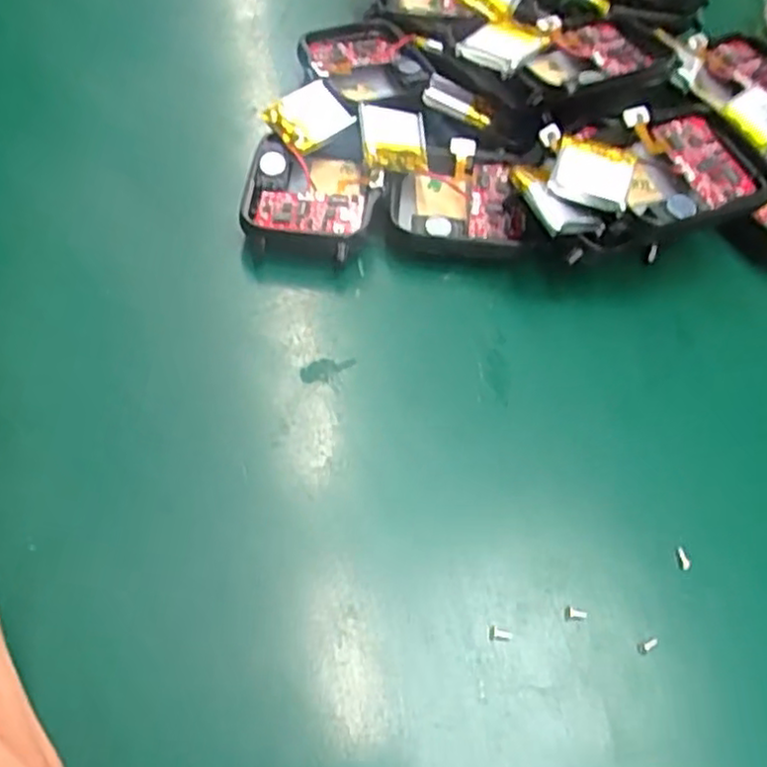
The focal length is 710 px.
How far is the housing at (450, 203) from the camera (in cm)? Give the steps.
Endpoints: (388, 208), (527, 209)
Physical span ≈ 4.0 cm
Apparent span = sqrt((527 - 388)^2 + (209 - 208)^2) = 139 px
Depth = focal length * physical span / apparent span = 710 * 4.0 / 139 = 20.4 cm
